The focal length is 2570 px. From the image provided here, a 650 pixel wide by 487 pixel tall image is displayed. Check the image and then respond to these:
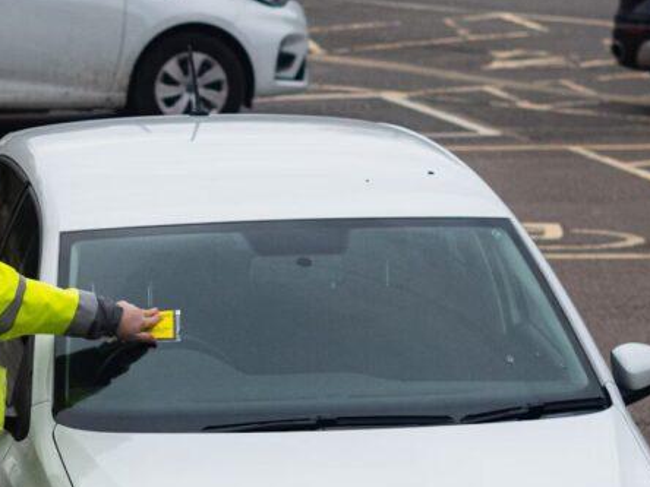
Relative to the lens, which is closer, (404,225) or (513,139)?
(404,225)

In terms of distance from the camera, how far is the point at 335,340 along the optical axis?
6.66 m

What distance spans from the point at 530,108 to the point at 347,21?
4.91 meters

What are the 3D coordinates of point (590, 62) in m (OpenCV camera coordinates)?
(2.17, -1.48, 21.20)

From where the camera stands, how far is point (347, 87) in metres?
19.7

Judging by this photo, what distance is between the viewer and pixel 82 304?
6332 millimetres

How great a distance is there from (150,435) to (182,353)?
41 centimetres

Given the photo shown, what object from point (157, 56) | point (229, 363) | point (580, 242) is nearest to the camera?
point (229, 363)

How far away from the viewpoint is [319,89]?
770 inches

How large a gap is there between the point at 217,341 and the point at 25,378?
50cm

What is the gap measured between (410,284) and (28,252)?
1066 millimetres

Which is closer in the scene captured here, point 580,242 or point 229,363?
point 229,363

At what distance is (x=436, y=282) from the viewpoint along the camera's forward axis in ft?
22.6

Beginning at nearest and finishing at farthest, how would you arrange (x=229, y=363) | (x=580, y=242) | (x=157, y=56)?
(x=229, y=363) < (x=580, y=242) < (x=157, y=56)

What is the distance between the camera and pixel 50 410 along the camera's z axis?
642 cm

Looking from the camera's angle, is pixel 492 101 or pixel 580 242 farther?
pixel 492 101

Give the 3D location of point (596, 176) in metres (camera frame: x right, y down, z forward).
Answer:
(1.68, -0.42, 16.04)

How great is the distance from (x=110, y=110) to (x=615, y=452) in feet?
38.6

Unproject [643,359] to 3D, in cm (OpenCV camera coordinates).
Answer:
(84, 31, 684)

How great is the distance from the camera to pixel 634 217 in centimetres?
1469

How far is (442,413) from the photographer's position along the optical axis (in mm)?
6358

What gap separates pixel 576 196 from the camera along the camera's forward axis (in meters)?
15.3

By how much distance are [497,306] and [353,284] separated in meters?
0.39
